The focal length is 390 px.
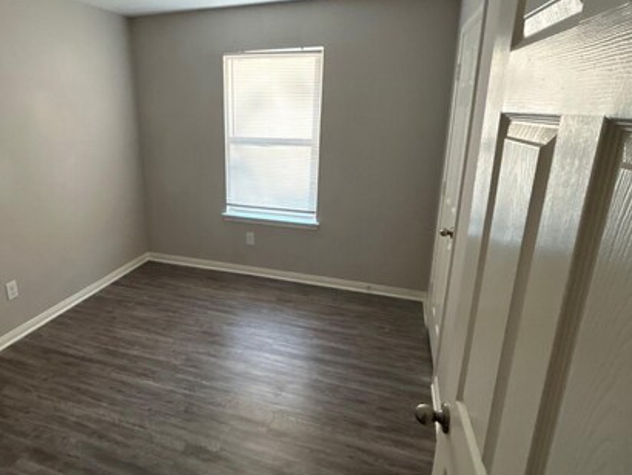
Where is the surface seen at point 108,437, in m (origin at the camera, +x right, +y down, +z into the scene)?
(-1.03, 0.98, 1.82)

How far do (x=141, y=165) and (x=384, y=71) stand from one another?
93.9 inches

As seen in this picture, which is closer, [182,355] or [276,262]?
[182,355]

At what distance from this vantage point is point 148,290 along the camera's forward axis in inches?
128

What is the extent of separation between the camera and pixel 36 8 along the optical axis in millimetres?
2217

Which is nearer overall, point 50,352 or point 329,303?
point 50,352

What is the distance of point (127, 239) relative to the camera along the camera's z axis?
353 cm

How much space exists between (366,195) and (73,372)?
98.1 inches

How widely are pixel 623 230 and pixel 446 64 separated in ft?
9.30

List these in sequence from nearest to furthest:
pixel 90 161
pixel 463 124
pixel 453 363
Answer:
pixel 453 363 < pixel 463 124 < pixel 90 161

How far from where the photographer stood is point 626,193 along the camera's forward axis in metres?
0.42

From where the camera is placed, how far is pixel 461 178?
2.18 metres

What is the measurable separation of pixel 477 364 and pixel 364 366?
1.81m

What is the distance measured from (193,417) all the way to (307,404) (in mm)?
616

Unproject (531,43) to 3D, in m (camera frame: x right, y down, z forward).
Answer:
(0.33, -0.31, 0.67)

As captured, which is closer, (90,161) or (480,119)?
(480,119)

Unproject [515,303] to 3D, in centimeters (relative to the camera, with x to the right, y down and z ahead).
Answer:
(30, 10, 69)

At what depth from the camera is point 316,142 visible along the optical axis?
3282mm

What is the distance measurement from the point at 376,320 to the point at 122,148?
266 cm

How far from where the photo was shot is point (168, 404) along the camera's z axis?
2059 mm

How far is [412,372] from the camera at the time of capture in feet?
8.47

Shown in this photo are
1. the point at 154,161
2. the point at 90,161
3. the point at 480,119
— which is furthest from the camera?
the point at 154,161

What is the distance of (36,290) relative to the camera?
2.57 metres
